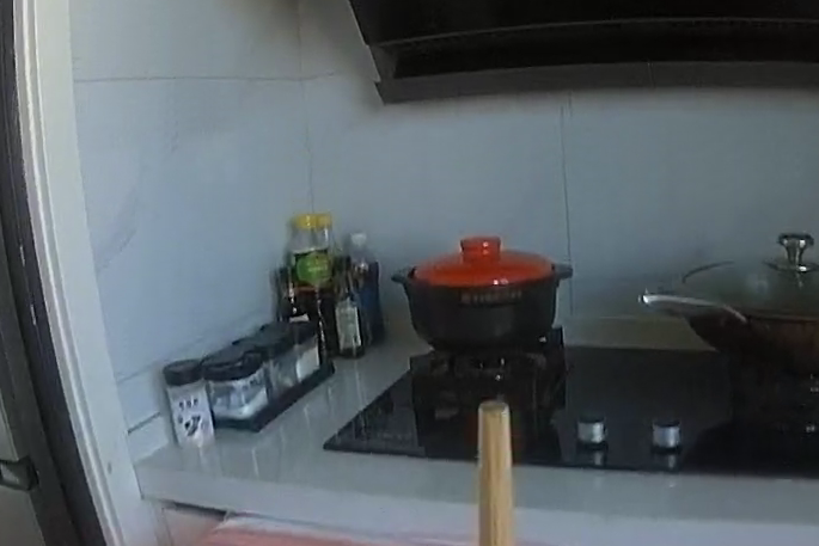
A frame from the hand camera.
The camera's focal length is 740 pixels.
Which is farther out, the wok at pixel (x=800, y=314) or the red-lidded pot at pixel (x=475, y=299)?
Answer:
red-lidded pot
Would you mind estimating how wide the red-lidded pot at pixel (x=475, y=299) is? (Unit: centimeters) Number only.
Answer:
20.4
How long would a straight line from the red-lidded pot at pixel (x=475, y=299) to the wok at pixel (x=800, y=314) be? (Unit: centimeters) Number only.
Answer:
41.0
